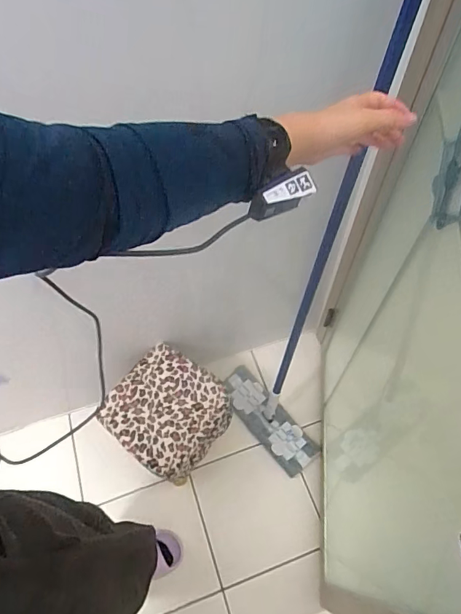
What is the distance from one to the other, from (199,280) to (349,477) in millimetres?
727

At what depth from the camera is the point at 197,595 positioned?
1121mm

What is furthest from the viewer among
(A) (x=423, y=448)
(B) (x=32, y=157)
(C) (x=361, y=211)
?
(A) (x=423, y=448)

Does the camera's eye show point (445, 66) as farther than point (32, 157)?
Yes

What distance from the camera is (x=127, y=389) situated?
113.5 centimetres

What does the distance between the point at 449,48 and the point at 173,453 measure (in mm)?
946

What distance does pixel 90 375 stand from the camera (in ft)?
3.840

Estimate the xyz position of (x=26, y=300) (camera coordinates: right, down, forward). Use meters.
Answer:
(-0.500, -0.015, 1.042)

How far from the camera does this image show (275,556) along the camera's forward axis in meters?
1.150

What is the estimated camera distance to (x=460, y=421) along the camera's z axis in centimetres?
124.3

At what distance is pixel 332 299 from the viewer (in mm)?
1179

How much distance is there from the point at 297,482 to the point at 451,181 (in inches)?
38.96

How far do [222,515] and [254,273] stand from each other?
2.319 feet

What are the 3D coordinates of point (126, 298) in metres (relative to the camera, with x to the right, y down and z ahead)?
(-0.330, -0.028, 1.359)

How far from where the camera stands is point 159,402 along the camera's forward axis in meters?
1.119

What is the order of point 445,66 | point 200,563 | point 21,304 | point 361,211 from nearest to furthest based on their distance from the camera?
point 445,66, point 361,211, point 21,304, point 200,563

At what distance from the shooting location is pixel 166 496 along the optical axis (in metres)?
1.258

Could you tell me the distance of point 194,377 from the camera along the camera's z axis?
1.136 meters

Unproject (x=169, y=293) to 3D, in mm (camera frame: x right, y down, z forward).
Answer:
(-193, -44, 1361)

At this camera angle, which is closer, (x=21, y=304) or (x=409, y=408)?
(x=21, y=304)

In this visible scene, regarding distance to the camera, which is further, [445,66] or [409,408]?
[409,408]

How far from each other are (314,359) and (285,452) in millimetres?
314

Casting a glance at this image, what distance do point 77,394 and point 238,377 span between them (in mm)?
490
